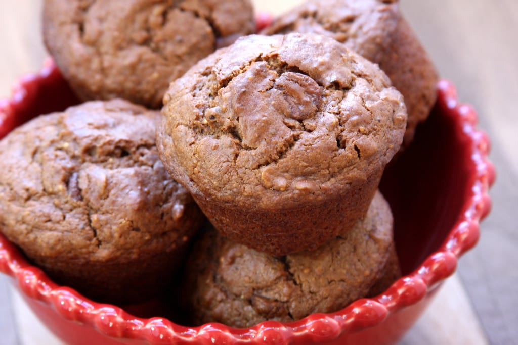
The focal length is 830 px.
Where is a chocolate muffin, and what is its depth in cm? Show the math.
Location: (281, 139)
Edge pixels: (159, 151), (405, 125)
Size in pixels = sqrt((405 - 159)**2 + (151 - 125)**2) = 247 px
Actual size ~ 7.3 cm
Depth = focal length * actual size / size in pixels = 830 * 7.3 / 247 = 24.5 cm
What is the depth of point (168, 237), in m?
0.272
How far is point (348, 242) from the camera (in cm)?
27.2
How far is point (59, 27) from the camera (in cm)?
30.9
